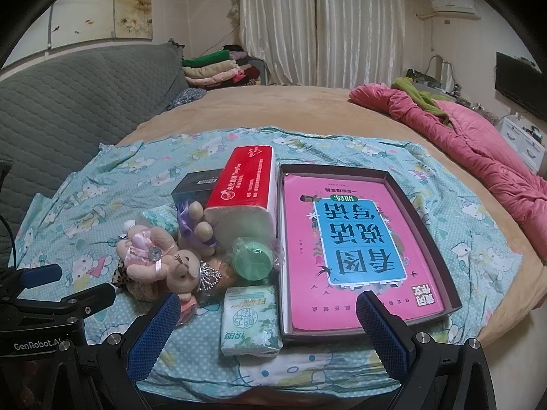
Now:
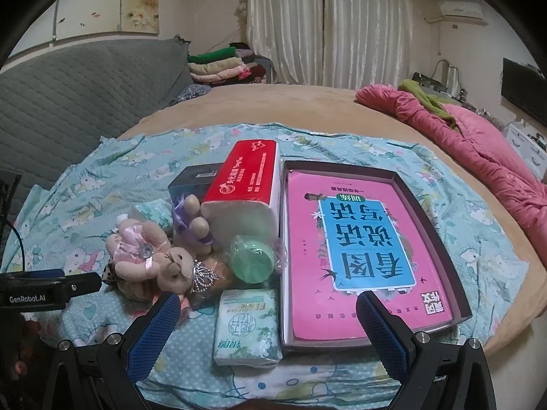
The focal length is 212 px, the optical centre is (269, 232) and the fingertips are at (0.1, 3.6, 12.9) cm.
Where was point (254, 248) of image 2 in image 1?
[254, 248]
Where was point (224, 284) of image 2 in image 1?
[228, 282]
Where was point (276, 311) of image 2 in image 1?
[276, 305]
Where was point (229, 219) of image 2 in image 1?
[230, 223]
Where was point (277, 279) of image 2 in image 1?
[276, 276]
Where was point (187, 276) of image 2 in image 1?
[194, 276]
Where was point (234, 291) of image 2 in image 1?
[237, 288]
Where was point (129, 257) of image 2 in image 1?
[140, 261]
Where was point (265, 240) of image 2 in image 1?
[264, 241]
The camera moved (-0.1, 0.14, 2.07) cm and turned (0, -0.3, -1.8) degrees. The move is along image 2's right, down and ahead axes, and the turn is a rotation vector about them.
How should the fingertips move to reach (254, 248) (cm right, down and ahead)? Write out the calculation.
In image 1: (254, 248)
Lens distortion: small
Without the rotation = (254, 248) rotated by (0, 0.3, 1.8) degrees = (255, 248)
Disparity in x = 255 - 254 = 1 px, too small to triangulate
Estimated depth ≈ 18.9 cm
Right of the camera = (x - centre x) · depth / focal length = (254 - 269) · 18.9 / 212 = -1.3 cm
Down from the camera = (y - centre y) · depth / focal length = (248 - 232) · 18.9 / 212 = 1.4 cm
Offset = (right, down, depth) - fingertips = (-1.3, 1.4, 18.9) - (0.1, 3.6, 12.9) = (-1.4, -2.2, 6.0) cm
If I closed now, would that point be between the fingertips? no
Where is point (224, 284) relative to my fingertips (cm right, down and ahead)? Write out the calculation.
In image 1: (228, 282)
Lens distortion: small
Without the rotation = (228, 282) rotated by (0, 0.3, 1.8) degrees = (228, 281)
Disparity in x = 228 - 224 = 4 px, too small to triangulate
Estimated depth ≈ 20.4 cm
Right of the camera ≈ -4.5 cm
Down from the camera ≈ 5.3 cm
Offset = (right, down, depth) - fingertips = (-4.5, 5.3, 20.4) - (0.1, 3.6, 12.9) = (-4.6, 1.7, 7.5) cm
If I closed now, would that point be between the fingertips? no
